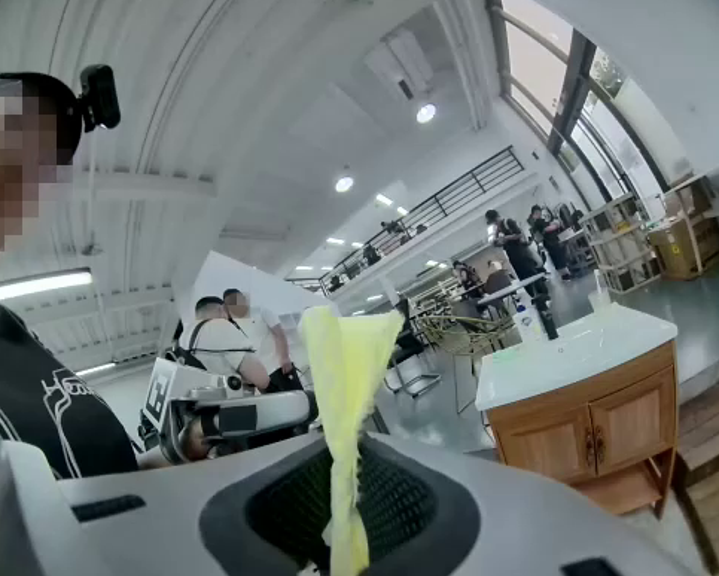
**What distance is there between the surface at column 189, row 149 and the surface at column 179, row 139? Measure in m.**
0.125 metres.

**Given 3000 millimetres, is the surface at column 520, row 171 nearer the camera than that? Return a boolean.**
False

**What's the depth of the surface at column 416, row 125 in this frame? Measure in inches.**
193.6 inches.

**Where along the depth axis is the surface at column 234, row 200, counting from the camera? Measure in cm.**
184.7 centimetres.

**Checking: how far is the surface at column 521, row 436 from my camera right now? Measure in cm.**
49.0 centimetres.

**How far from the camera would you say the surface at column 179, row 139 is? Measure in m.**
1.228 metres.

